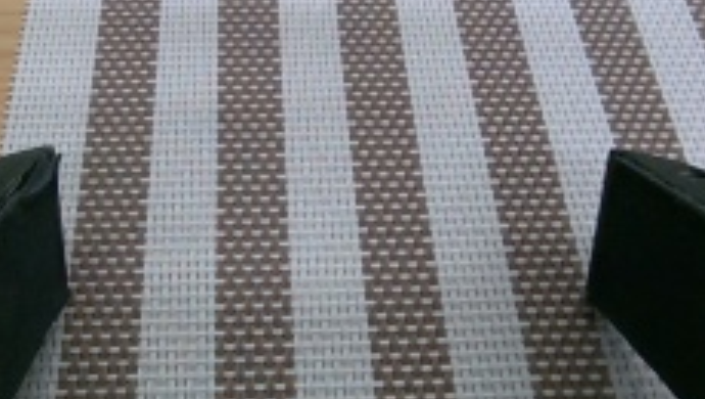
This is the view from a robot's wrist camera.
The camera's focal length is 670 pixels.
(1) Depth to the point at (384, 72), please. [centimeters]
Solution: ~12.0cm.
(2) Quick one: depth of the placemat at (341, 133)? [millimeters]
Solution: ~114mm.
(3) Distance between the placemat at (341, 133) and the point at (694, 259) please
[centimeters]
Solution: ~5.6cm.
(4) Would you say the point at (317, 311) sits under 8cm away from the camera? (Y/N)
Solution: N.
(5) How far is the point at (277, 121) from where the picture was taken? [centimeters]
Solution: ~11.4cm.
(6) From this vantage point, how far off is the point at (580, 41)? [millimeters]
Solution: ~128mm.
